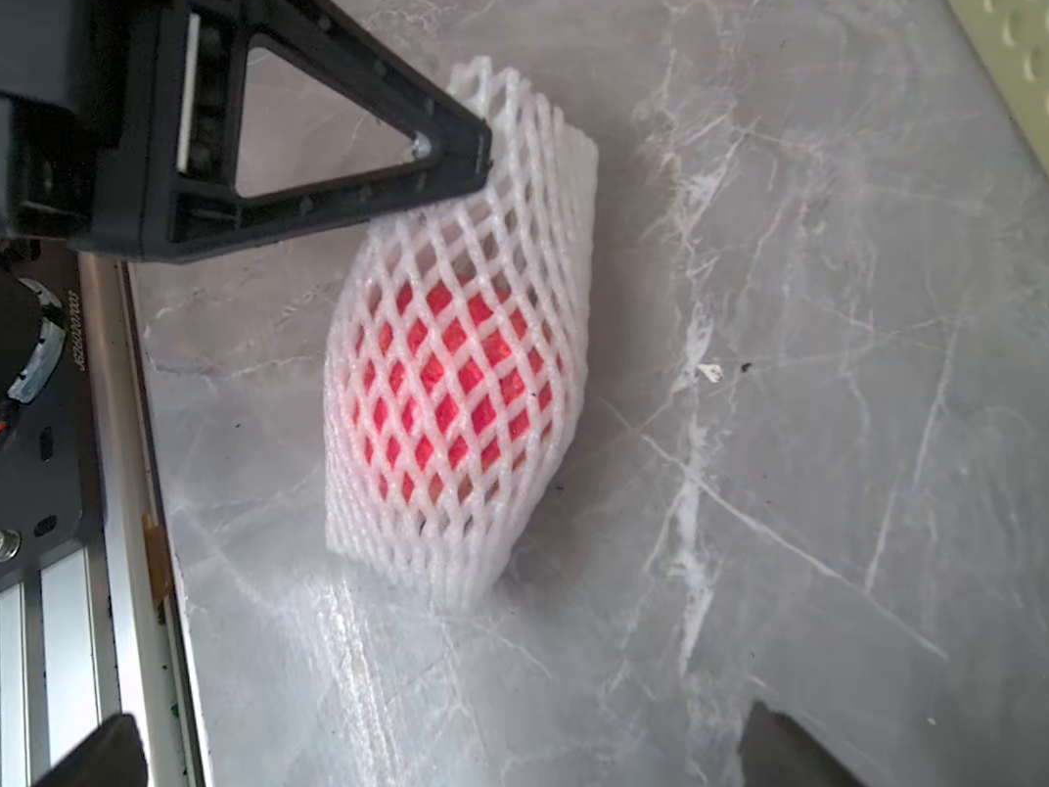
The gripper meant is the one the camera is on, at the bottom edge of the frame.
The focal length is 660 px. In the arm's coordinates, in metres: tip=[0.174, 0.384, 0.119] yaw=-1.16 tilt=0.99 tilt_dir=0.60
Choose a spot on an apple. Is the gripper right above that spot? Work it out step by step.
Apple: at (450, 372)
Spot straight below the gripper: (555, 754)
Gap right in the image: about -0.010 m
Gap up in the image: about 0.080 m
Image right, in the arm's axes = (cos(yaw), sin(yaw)) = (cos(-1.16), sin(-1.16)) = (0.399, -0.917)
Image up, in the arm's axes = (-sin(yaw), cos(yaw)) = (0.917, 0.399)
Move = gap right * image right + gap up * image up = -0.010 * (0.399, -0.917) + 0.080 * (0.917, 0.399) = (0.069, 0.041) m
New position = tip + move = (0.174, 0.384) + (0.069, 0.041) = (0.243, 0.425) m
Length of the move = sqrt(0.069^2 + 0.041^2) = 0.080 m
Lined up (within 0.02 m)? 0.080 >= 0.02, so no
